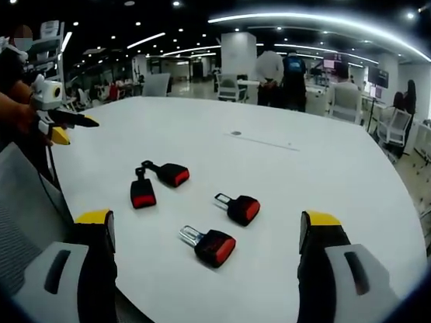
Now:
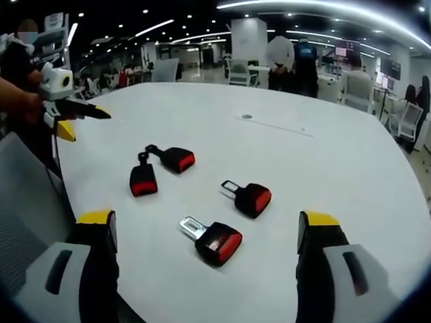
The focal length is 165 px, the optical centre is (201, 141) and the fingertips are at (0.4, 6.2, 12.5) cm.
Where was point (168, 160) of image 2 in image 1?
[164, 175]
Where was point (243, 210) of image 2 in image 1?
[235, 219]
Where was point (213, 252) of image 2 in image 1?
[211, 255]
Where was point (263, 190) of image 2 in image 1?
[253, 201]
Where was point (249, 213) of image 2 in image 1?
[241, 221]
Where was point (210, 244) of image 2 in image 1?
[207, 248]
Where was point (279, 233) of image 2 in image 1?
[269, 238]
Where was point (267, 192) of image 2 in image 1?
[256, 203]
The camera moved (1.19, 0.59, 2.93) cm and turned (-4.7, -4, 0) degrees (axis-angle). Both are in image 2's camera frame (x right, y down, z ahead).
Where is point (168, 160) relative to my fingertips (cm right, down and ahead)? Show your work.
Match in image 1: (164, 175)
Lens distortion: small
Without the rotation = (164, 175) rotated by (4.7, 4, 0) degrees = (176, 161)
Disparity in x = 176 - 168 = 8 px, too small to triangulate
Depth ≈ 34.9 cm
Right of the camera = (x - centre x) × depth / focal length = (168 - 201) × 34.9 / 165 = -7.0 cm
Down from the camera = (y - centre y) × depth / focal length = (160 - 141) × 34.9 / 165 = 4.0 cm
Offset = (right, down, depth) - fingertips = (-7.0, 4.0, 34.9) - (0.4, 6.2, 12.5) = (-7.4, -2.2, 22.4) cm
Would closing now pinch that exact spot? no
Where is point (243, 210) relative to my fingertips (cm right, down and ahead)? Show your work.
Match in image 1: (235, 219)
Lens distortion: small
Without the rotation = (235, 219) rotated by (4.7, 4, 0) degrees = (246, 204)
Disparity in y = 204 - 210 = -6 px, too small to triangulate
Depth ≈ 23.7 cm
Right of the camera ≈ 6.6 cm
Down from the camera ≈ 10.9 cm
Offset = (right, down, depth) - fingertips = (6.6, 10.9, 23.7) - (0.4, 6.2, 12.5) = (6.2, 4.7, 11.2) cm
Would closing now pinch that exact spot? no
